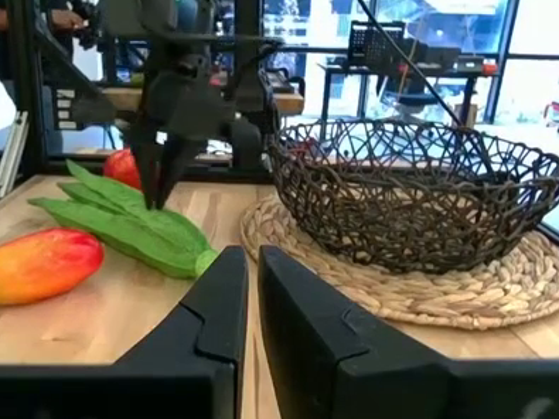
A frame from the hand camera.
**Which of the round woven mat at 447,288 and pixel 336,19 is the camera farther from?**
Pixel 336,19, I'd say.

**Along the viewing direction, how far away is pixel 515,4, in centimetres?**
I'd estimate 406.7 centimetres.

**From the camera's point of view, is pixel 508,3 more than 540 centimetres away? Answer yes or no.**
No

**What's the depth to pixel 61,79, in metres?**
It's 0.716 metres away.

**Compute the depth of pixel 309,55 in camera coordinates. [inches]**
It's 159.1 inches away.

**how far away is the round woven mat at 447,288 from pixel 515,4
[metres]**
My estimate is 4.389 metres.

